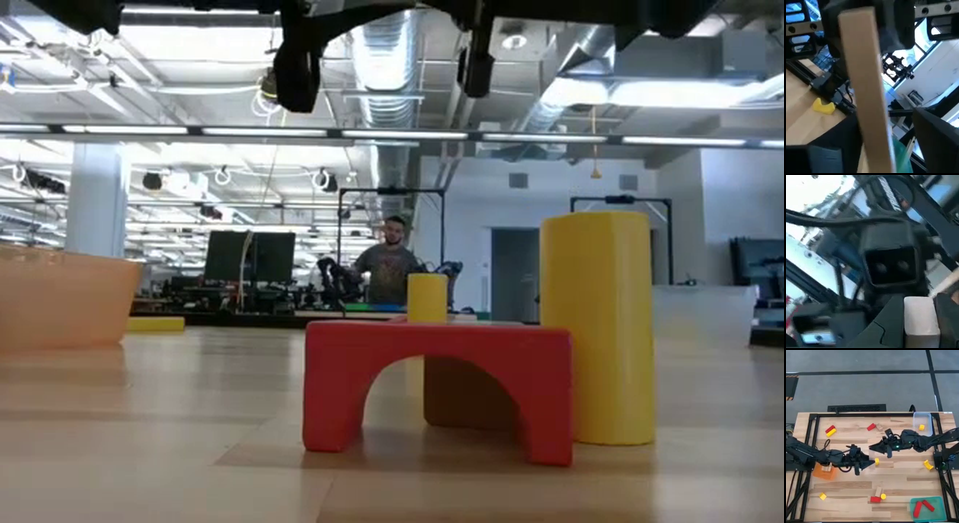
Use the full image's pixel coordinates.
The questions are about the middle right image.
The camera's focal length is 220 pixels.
1. Determine the distance from the spot at pixel column 956, row 237 to the plain wood bar at column 919, row 321. (Unit: inches)
The distance from the spot at pixel column 956, row 237 to the plain wood bar at column 919, row 321 is 16.9 inches.
2. Determine the distance from the spot at pixel column 845, row 311 to the spot at pixel column 837, row 322. (Unit: inches)
The distance from the spot at pixel column 845, row 311 to the spot at pixel column 837, row 322 is 0.4 inches.
3. Determine the distance from the spot at pixel column 918, row 289 to the spot at pixel column 867, row 308. (Unit: inches)
The distance from the spot at pixel column 918, row 289 to the spot at pixel column 867, row 308 is 1.9 inches.
